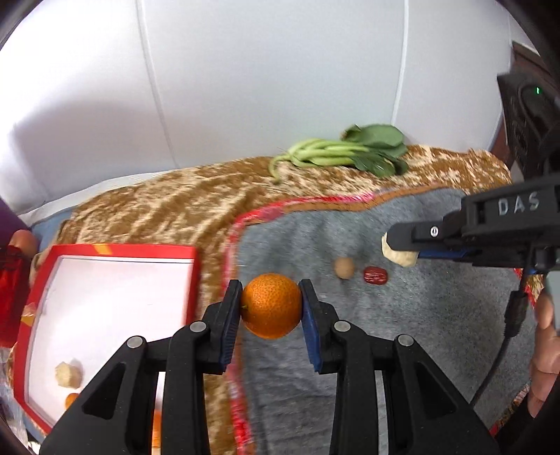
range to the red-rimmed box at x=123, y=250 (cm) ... 21
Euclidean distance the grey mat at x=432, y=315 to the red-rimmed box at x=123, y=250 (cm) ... 36
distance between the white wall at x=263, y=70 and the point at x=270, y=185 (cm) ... 17
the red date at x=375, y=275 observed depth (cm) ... 20
